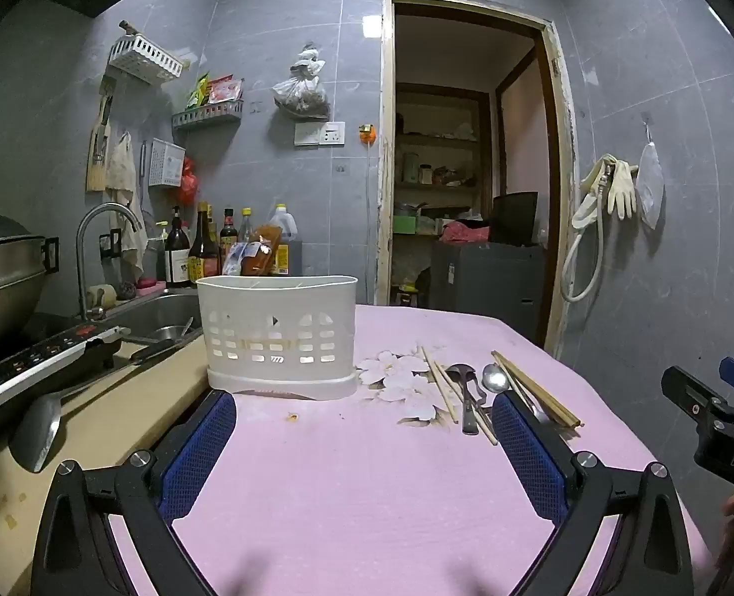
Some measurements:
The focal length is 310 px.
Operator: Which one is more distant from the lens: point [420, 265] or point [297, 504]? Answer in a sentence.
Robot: Comparing point [297, 504] and point [420, 265], the more distant object is point [420, 265].
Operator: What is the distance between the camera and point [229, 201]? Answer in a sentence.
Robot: The estimated depth of point [229, 201] from the camera is 97.7 cm.
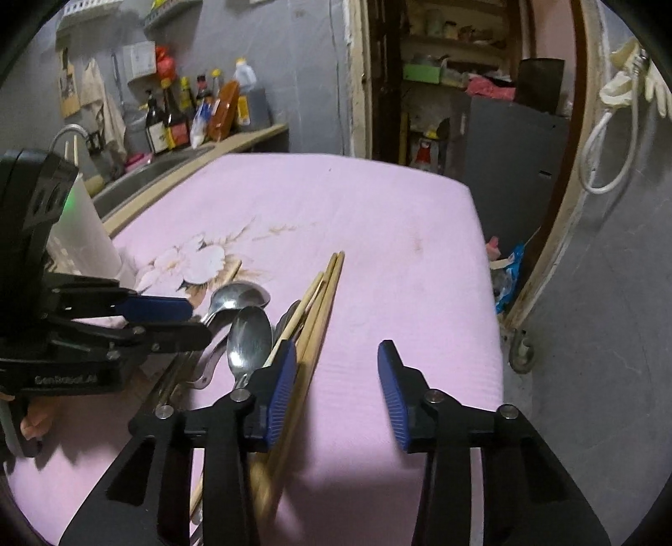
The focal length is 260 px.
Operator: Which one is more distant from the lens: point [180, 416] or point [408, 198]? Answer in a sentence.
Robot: Comparing point [408, 198] and point [180, 416], the more distant object is point [408, 198].
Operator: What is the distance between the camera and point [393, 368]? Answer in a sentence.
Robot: The estimated depth of point [393, 368] from the camera is 9.6 cm.
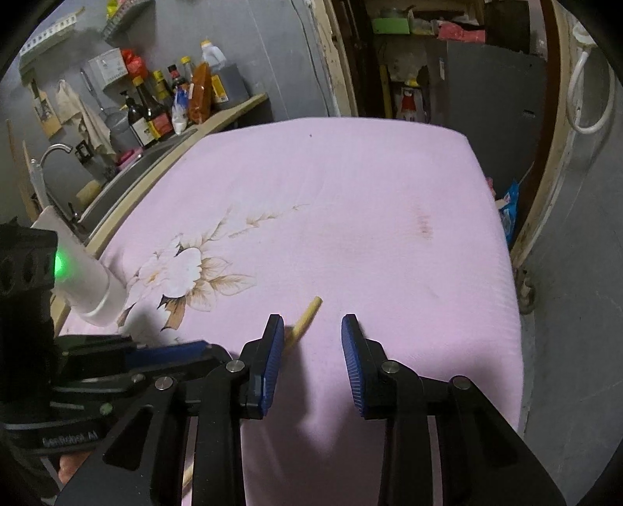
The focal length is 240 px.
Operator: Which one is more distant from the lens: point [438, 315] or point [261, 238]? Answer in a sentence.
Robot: Comparing point [261, 238] and point [438, 315], the more distant object is point [261, 238].
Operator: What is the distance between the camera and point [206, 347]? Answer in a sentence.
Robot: The estimated depth of point [206, 347] from the camera is 11.9 cm.
